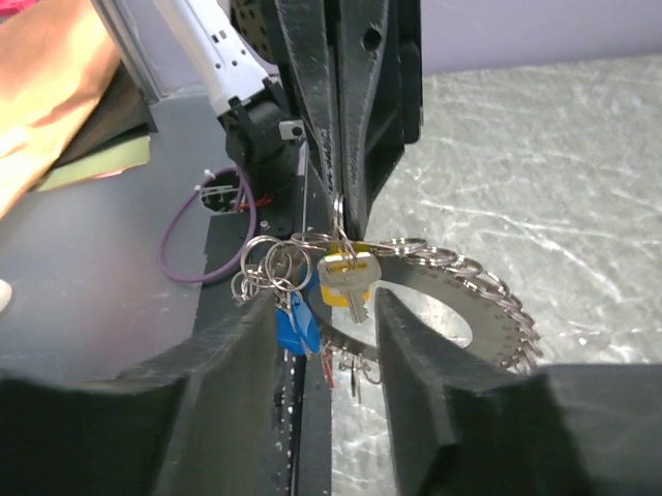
In this photo, the way the yellow-headed key located at 351,280 must go, left or right, to reach the flat metal disc located at 455,295 is right.
Compared with the blue-headed key located at 297,326, the flat metal disc located at 455,295 sits to the right in the photo.
